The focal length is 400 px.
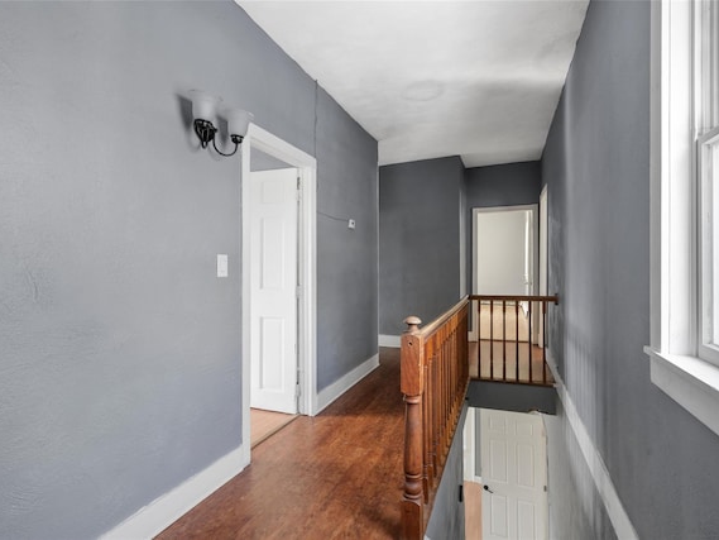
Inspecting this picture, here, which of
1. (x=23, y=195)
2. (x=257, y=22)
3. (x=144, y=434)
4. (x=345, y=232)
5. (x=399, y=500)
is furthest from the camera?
(x=345, y=232)

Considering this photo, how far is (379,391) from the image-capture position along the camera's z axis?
3676mm

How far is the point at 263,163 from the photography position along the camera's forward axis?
3.33 m

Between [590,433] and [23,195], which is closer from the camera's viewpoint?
[23,195]

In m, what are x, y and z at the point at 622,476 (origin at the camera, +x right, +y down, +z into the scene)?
(1.18, 0.93, 1.83)

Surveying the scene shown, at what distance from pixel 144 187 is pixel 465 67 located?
2476 mm

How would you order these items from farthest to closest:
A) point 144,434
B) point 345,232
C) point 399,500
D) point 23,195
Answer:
point 345,232
point 399,500
point 144,434
point 23,195

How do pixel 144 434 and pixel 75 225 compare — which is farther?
pixel 144 434

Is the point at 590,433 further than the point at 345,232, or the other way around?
the point at 345,232

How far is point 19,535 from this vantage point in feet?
4.04

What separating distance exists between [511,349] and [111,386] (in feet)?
15.6

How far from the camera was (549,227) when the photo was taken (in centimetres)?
472

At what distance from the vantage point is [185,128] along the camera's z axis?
1.91 metres

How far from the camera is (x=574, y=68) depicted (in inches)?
113

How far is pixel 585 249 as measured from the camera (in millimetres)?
2620

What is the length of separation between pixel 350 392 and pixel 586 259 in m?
2.22

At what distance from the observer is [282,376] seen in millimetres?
3197

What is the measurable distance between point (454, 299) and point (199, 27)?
4351mm

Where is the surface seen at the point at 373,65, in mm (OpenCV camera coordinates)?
(100, -1515, 2953)

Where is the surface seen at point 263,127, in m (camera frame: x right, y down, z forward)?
(-0.61, -0.91, 2.51)

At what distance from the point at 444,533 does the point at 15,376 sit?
7.21 ft

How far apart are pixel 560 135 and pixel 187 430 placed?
378 cm

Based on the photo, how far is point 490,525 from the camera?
6043mm
